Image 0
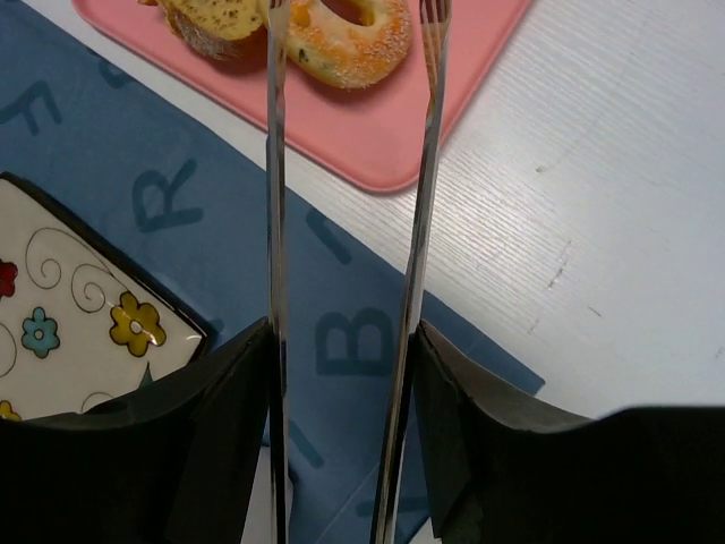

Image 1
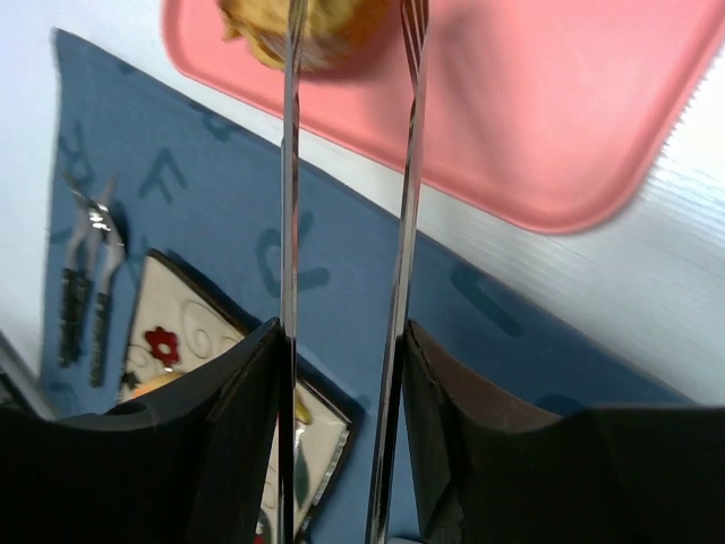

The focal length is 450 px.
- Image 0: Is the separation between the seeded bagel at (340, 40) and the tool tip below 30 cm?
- Yes
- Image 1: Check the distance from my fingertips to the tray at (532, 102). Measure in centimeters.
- 13.0 cm
